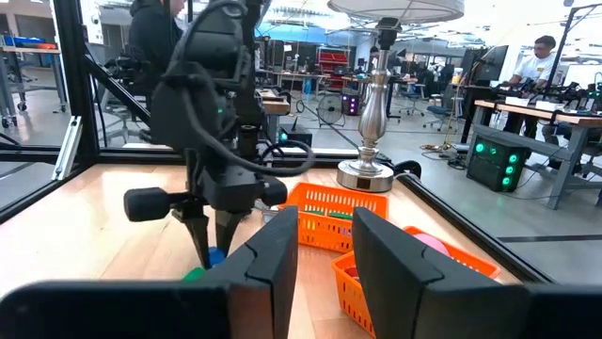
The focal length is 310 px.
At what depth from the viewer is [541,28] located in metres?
3.510

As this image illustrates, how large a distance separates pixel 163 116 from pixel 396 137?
4.192 metres

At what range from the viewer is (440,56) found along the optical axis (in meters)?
4.367

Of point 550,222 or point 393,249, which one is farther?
point 550,222

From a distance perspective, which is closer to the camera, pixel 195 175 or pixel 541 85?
pixel 195 175

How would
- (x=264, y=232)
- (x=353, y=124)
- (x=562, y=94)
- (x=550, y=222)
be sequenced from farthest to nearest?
(x=353, y=124)
(x=562, y=94)
(x=550, y=222)
(x=264, y=232)

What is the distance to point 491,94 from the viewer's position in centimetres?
350.3

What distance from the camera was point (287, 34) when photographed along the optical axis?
4.139 metres

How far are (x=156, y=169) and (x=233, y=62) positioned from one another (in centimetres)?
45.8

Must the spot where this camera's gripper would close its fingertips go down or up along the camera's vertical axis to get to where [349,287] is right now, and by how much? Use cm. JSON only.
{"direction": "down", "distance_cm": 9.9}

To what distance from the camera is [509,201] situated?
280.9cm

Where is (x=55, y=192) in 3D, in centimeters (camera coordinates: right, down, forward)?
(-43.7, 4.3, 53.9)

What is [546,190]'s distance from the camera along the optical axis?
10.327ft

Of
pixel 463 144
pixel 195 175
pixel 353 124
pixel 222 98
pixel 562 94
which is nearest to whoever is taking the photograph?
pixel 222 98

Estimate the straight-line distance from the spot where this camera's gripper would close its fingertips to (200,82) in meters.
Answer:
0.212

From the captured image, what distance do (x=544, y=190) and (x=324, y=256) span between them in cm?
369.9

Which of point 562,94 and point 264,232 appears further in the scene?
point 562,94

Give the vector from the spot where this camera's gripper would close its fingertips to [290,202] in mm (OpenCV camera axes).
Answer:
(-27, 36, 382)

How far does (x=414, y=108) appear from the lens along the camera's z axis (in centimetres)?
466.9

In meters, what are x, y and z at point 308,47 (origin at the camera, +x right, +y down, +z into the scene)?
(0.118, -1.682, 4.250)

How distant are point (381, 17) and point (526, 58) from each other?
379.8 cm

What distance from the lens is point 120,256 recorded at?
0.384m

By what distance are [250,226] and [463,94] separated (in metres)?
4.255

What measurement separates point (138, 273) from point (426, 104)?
16.170 ft

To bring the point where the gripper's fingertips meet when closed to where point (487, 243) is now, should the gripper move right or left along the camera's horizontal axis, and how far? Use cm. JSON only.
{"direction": "right", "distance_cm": 27.5}

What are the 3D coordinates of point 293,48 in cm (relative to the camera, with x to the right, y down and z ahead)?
(-10.3, -165.2, 420.6)

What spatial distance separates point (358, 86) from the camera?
14.874 feet
